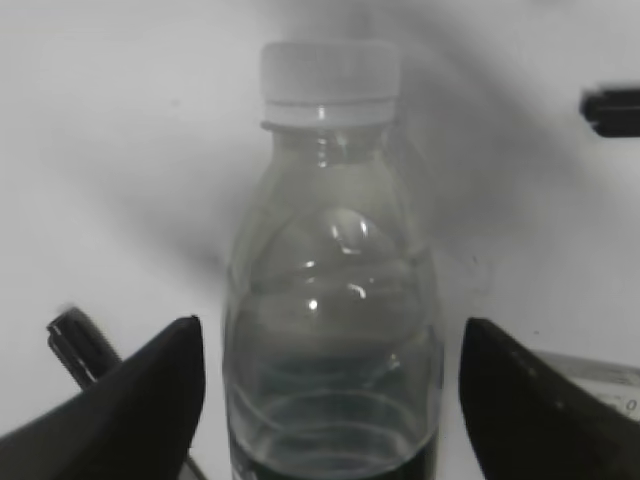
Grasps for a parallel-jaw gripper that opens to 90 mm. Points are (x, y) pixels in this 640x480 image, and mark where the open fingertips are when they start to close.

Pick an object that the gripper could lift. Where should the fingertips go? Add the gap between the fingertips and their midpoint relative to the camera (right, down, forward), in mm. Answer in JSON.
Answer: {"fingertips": [[39, 359], [123, 319]], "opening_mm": 35, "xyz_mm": [-80, 39, 167]}

